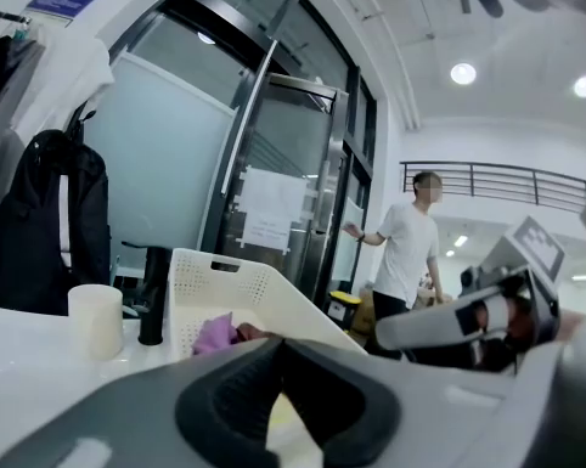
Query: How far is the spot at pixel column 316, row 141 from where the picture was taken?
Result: around 72.9 inches
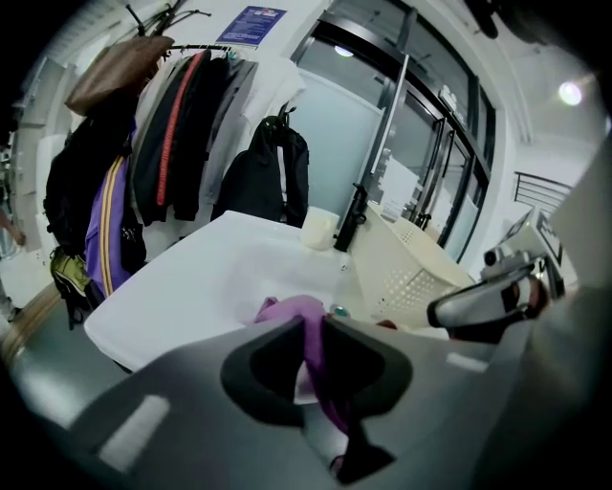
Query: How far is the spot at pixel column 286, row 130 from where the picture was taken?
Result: around 21.6 inches
